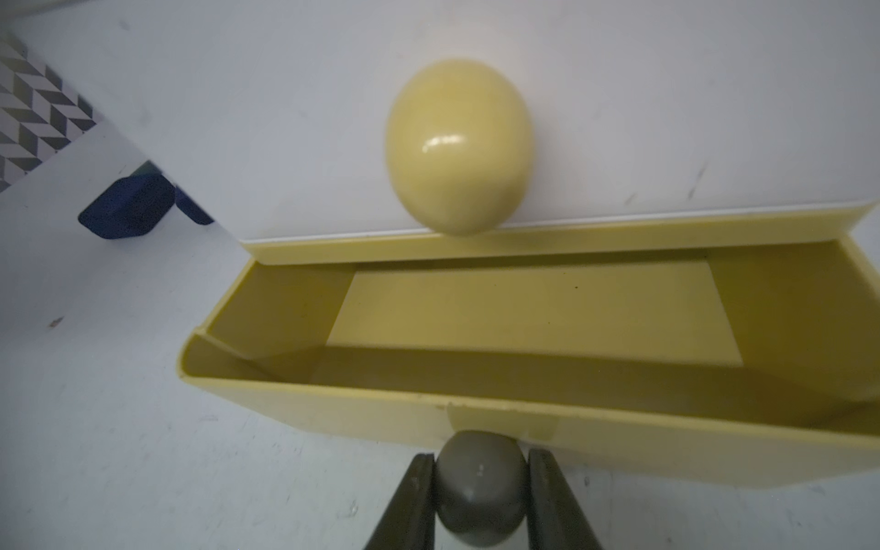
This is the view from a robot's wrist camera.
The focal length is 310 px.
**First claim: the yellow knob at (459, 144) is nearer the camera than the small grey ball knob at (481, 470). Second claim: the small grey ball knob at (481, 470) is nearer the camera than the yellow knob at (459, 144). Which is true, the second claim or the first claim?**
the first claim

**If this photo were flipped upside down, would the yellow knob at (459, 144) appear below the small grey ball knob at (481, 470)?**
yes

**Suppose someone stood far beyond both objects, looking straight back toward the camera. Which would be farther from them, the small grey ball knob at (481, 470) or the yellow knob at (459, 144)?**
the yellow knob

